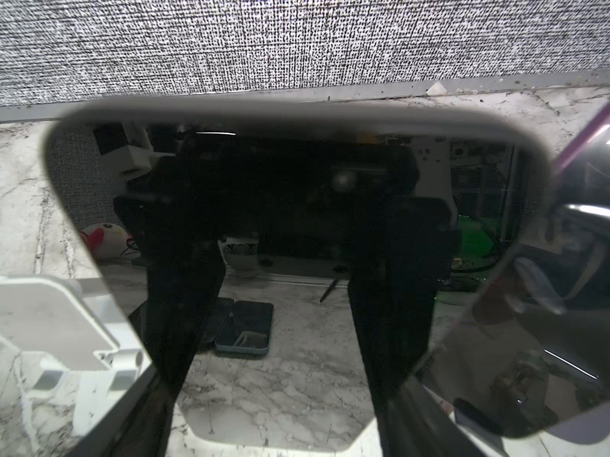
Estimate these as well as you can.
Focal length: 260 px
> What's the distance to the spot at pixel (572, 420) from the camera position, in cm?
13.2
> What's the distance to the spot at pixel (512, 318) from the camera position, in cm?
12.3
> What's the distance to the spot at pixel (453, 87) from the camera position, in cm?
33.0
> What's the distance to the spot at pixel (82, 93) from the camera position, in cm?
28.6
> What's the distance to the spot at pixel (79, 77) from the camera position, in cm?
27.0
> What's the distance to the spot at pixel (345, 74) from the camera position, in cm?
31.6
